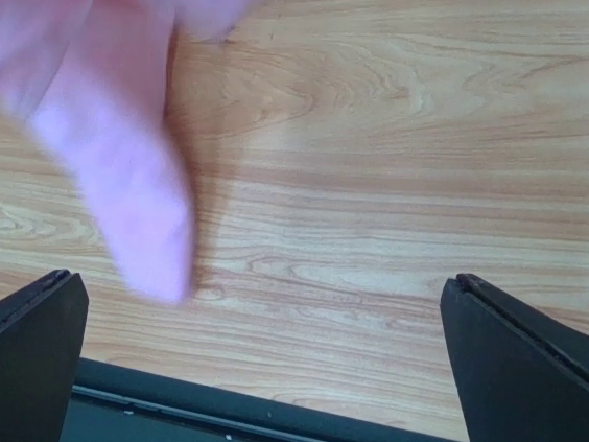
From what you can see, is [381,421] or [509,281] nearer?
[509,281]

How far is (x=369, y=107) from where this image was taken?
34.8cm

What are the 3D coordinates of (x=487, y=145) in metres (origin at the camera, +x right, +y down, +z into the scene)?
(0.092, -0.036, 0.326)

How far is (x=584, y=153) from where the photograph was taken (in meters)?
0.31

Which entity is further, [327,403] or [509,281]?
[327,403]

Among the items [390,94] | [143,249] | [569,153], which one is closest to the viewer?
[569,153]

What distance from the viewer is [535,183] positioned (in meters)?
0.32

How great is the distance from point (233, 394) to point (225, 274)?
7.0 centimetres

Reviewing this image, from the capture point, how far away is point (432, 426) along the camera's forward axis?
344 millimetres

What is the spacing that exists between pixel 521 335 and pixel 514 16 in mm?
249

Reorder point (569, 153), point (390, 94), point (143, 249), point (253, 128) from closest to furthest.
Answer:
point (569, 153)
point (390, 94)
point (253, 128)
point (143, 249)

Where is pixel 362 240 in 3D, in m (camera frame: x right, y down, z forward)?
(0.035, 0.010, 0.353)

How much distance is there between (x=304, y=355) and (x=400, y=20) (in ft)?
0.60

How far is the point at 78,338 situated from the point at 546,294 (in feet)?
0.78

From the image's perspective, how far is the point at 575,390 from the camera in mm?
87

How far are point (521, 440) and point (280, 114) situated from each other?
0.28 m

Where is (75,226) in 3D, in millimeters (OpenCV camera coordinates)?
(-141, 3, 428)

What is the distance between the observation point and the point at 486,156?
12.84 inches

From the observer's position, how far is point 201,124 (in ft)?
1.27

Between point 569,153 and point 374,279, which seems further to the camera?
point 374,279

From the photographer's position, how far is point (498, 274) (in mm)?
327

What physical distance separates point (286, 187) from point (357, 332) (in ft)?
0.28

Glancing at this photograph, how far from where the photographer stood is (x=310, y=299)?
36.7cm
